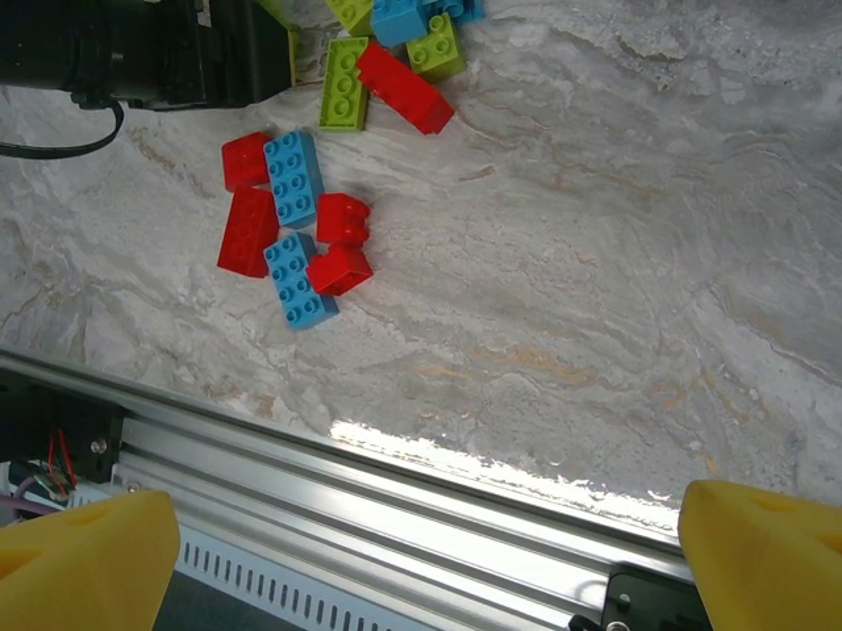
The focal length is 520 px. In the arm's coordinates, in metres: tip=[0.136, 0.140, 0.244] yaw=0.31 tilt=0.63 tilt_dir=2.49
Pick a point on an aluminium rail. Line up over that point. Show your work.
Aluminium rail: pixel (396, 500)
Going straight down, the gripper lands at: (578, 395)
Offset right in the picture ≈ -0.123 m
Offset up in the picture ≈ -0.073 m
Picture right, in the arm's axes = (cos(yaw), sin(yaw)) = (cos(0.31), sin(0.31)) = (0.952, 0.305)
Picture up, in the arm's axes = (-sin(yaw), cos(yaw)) = (-0.305, 0.952)
Move = offset right × picture right + offset up × picture up = -0.123 × (0.952, 0.305) + (-0.073) × (-0.305, 0.952) = (-0.095, -0.107) m
New position = tip + move = (0.136, 0.140) + (-0.095, -0.107) = (0.041, 0.033) m
Distance to move = √((-0.095)² + (-0.107)²) = 0.143 m
Lined up already (within 0.02 m)? 0.143 ≥ 0.02, so no
